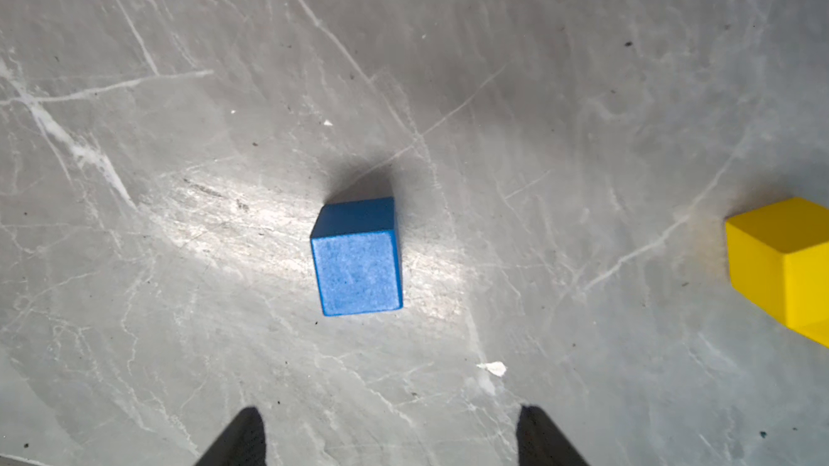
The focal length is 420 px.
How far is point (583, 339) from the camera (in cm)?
19.0
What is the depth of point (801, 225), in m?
0.155
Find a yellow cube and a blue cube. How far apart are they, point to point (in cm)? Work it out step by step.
Yellow cube: pixel (800, 250), depth ≈ 14.6 cm
Blue cube: pixel (356, 255), depth ≈ 14.7 cm
Difference in the image plane ≈ 15.4 cm
Depth difference = 14.7 - 14.6 = 0.1 cm
Distance = √(difference in the image plane² + depth difference²) = √(15.4² + 0.1²) = 15.4 cm
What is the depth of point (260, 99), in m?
0.160
